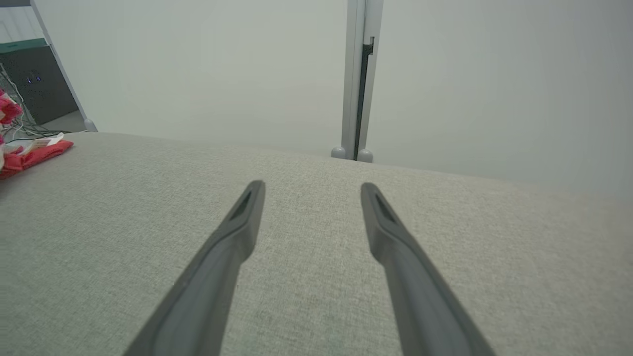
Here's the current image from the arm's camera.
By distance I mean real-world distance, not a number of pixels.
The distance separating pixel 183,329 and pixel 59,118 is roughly 92.3 inches.
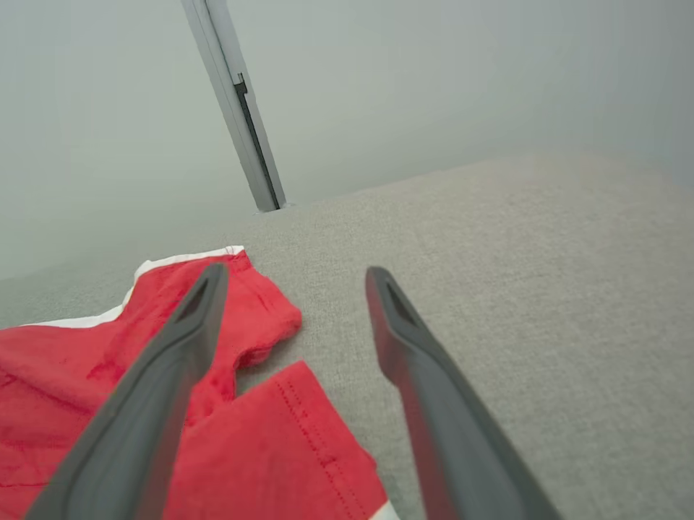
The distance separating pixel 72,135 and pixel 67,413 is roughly 24.6 inches.
